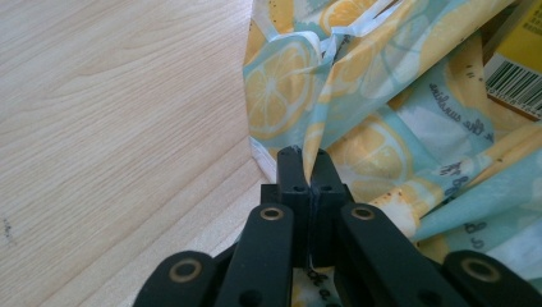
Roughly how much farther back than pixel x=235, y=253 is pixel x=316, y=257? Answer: 1.0 inches
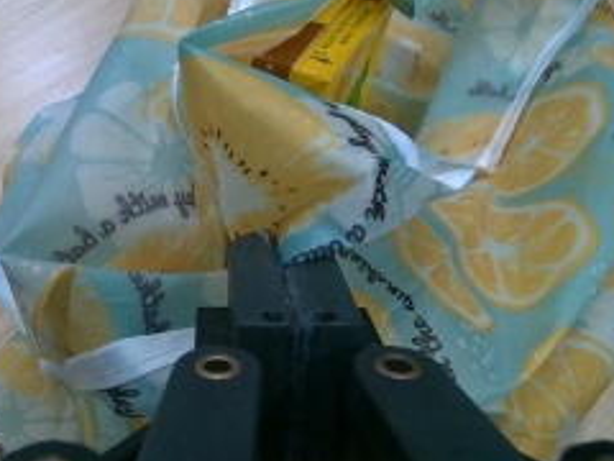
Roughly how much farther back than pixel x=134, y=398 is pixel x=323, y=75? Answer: 1.0 inches
